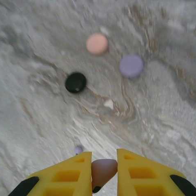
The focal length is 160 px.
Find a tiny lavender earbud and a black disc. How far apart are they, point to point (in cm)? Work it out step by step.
Tiny lavender earbud: pixel (78, 150), depth ≈ 32.1 cm
Black disc: pixel (76, 81), depth ≈ 34.4 cm
Difference in the image plane ≈ 14.0 cm
Depth difference = 34.4 - 32.1 = 2.3 cm
Straight-line distance = √(difference in the image plane² + depth difference²) = √(14.0² + 2.3²) = 14.2 cm
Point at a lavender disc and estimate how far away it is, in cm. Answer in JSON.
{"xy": [131, 66], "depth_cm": 31.9}
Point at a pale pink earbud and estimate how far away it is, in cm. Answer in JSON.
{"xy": [103, 169], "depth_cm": 9.3}
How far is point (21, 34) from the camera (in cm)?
45.2
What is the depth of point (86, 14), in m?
0.408
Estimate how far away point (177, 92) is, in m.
0.303
